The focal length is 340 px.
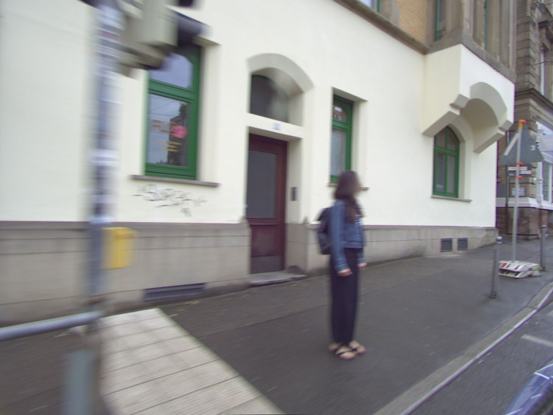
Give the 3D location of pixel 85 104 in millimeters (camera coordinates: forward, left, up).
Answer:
(3758, 2123, 1097)

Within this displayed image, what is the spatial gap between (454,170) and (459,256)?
9.86 ft

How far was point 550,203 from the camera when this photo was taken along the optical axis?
1471 cm

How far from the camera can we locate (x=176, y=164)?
15.6 feet

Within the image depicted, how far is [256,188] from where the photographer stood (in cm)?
742

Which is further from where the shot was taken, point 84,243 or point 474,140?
point 474,140

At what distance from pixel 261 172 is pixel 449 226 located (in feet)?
17.3

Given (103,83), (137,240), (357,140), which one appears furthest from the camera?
(357,140)

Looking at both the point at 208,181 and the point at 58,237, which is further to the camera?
the point at 208,181

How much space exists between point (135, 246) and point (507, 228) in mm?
14564

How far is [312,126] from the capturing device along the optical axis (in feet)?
19.8

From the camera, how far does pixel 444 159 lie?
989cm

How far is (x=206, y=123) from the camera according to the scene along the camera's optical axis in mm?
4816

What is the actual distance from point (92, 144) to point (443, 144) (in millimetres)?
10032

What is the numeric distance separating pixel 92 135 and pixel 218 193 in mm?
1711

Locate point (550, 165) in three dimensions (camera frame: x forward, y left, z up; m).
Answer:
(16.26, -12.79, 1.88)

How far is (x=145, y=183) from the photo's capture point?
4.16 m

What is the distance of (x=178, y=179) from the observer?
4.36 m

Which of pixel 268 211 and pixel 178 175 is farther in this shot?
pixel 268 211

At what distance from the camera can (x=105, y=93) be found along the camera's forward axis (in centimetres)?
163

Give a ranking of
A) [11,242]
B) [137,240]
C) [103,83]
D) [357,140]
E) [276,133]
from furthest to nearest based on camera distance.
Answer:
1. [357,140]
2. [276,133]
3. [137,240]
4. [11,242]
5. [103,83]

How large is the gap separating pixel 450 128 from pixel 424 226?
11.1 ft

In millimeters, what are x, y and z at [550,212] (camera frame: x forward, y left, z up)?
(14624, -11493, -205)
